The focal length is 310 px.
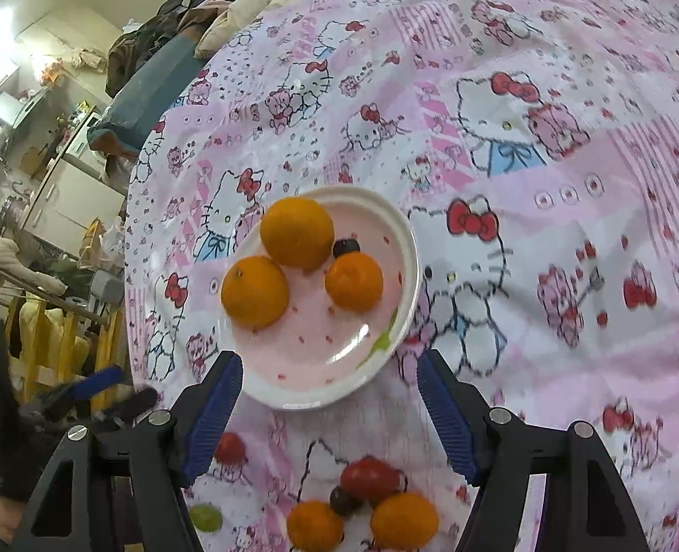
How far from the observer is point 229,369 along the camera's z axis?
0.337 ft

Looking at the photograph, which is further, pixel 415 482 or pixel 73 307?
pixel 73 307

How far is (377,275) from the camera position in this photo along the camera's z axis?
224 millimetres

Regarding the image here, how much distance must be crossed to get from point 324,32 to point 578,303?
539 millimetres

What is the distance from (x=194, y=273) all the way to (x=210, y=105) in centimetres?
32.9

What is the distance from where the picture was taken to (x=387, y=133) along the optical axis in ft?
0.95

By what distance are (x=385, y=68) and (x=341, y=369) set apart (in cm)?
32.2

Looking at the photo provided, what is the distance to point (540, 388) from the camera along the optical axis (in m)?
0.15

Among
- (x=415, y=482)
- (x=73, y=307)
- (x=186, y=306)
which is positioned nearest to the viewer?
(x=415, y=482)

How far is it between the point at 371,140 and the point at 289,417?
271mm

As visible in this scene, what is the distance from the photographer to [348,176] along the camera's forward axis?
0.29 meters

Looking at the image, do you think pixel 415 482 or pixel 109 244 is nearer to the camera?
pixel 415 482

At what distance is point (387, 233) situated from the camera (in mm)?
247

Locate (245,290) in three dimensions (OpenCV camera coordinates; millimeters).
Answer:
(-77, 12, 246)

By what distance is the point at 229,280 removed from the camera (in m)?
0.25

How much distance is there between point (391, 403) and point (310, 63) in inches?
17.54

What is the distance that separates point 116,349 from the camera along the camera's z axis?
117.3 centimetres

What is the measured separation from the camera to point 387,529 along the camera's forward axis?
13.9 centimetres

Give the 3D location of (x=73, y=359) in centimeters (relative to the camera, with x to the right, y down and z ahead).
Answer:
(-148.5, 47.0, 120.8)

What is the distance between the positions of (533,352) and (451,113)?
22.9 cm

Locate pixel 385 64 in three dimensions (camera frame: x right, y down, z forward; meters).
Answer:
(0.056, -0.246, 0.297)

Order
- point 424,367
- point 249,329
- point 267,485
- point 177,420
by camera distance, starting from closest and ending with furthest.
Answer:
point 177,420 < point 424,367 < point 267,485 < point 249,329

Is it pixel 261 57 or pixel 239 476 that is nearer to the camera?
pixel 239 476
